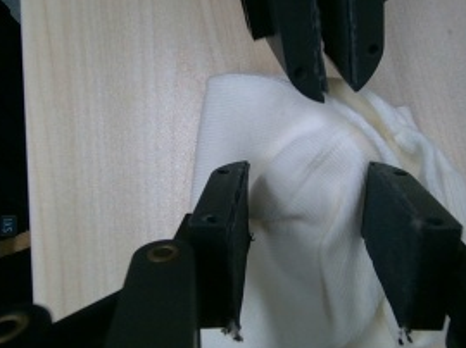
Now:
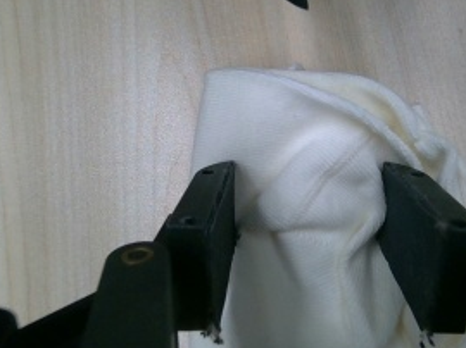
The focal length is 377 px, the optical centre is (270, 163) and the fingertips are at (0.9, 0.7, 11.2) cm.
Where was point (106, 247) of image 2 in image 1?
[130, 235]
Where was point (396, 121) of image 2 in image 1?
[376, 117]
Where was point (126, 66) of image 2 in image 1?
[146, 74]
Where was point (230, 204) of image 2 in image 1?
[245, 202]
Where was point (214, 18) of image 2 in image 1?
[224, 28]
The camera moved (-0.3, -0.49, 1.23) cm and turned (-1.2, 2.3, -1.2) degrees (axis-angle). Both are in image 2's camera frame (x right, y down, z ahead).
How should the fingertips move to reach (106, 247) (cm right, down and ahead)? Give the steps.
Match in image 1: (130, 235)
Lens distortion: small
Corrected for the turn = (130, 235) rotated by (1.2, -2.3, 1.2) degrees = (112, 225)
Shift in y = 225 − 247 = -22 px
Pixels from centre = 225 − 163 = 62 px
Depth = (focal length × move down − pixels from centre × move ahead) ÷ shift = (377 × (-0.49) − 62 × 1.23) ÷ (-22) = (-184.73 − 76.26) ÷ (-22) = -260.99 ÷ (-22) = 11.9 cm
Right of the camera = (x − centre x) × depth ÷ focal length = (106 − 270) × 11.9 ÷ 377 = -5.2 cm
Down from the camera = (y − centre y) × depth ÷ focal length = (247 − 163) × 11.9 ÷ 377 = 2.7 cm
Offset = (right, down, depth) − fingertips = (-5.2, 2.7, 11.9) − (0.9, 0.7, 11.2) = (-6.1, 2.0, 0.7) cm
Would the fingertips close on that exact spot? no
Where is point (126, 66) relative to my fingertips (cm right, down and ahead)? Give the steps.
Match in image 1: (146, 74)
Lens distortion: small
Corrected for the turn = (146, 74) rotated by (1.2, -2.3, 1.2) degrees = (130, 62)
Shift in x = 130 − 126 = 4 px, too small to triangulate
Depth ≈ 13.6 cm
Right of the camera = (x − centre x) × depth ÷ focal length = (126 − 270) × 13.6 ÷ 377 = -5.2 cm
Down from the camera = (y − centre y) × depth ÷ focal length = (66 − 163) × 13.6 ÷ 377 = -3.5 cm
Offset = (right, down, depth) − fingertips = (-5.2, -3.5, 13.6) − (0.9, 0.7, 11.2) = (-6.1, -4.2, 2.4) cm
Would the fingertips close on that exact spot? no
